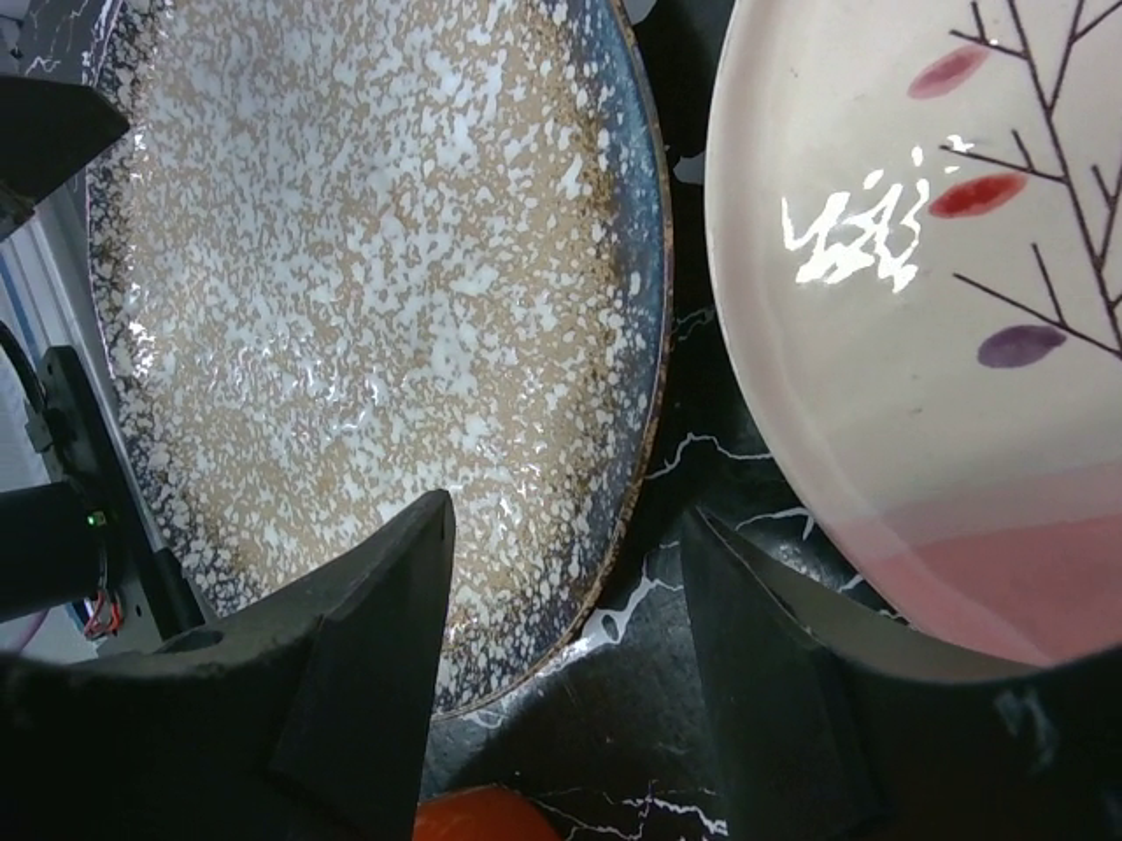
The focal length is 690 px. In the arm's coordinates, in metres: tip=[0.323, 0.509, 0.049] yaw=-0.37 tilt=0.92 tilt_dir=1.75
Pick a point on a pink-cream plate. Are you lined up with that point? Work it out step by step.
Pink-cream plate: pixel (914, 179)
Where the gripper would land if lowered vertically: (598, 503)
Gap right in the image ≈ 0.063 m
Gap up in the image ≈ 0.066 m
Image right, in the arm's axes = (cos(yaw), sin(yaw)) = (cos(-0.37), sin(-0.37)) = (0.932, -0.362)
Image up, in the arm's axes = (-sin(yaw), cos(yaw)) = (0.362, 0.932)
Move = gap right × image right + gap up × image up = 0.063 × (0.932, -0.362) + 0.066 × (0.362, 0.932) = (0.083, 0.039) m
Target = tip + move = (0.323, 0.509) + (0.083, 0.039) = (0.406, 0.548) m
Distance to move = √(0.083² + 0.039²) = 0.092 m
Lined up (within 0.02 m)? 0.092 ≥ 0.02, so no
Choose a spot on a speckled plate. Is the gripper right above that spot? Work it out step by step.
Speckled plate: pixel (379, 218)
Where the gripper would land if lowered vertically: (598, 503)
Gap right in the image ≈ -0.081 m
Gap up in the image ≈ 0.075 m
Image right, in the arm's axes = (cos(yaw), sin(yaw)) = (cos(-0.37), sin(-0.37)) = (0.932, -0.362)
Image up, in the arm's axes = (-sin(yaw), cos(yaw)) = (0.362, 0.932)
Move = gap right × image right + gap up × image up = -0.081 × (0.932, -0.362) + 0.075 × (0.362, 0.932) = (-0.048, 0.099) m
Target = tip + move = (0.323, 0.509) + (-0.048, 0.099) = (0.275, 0.608) m
Distance to move = √((-0.048)² + 0.099²) = 0.110 m
Lined up (within 0.02 m)? 0.110 ≥ 0.02, so no
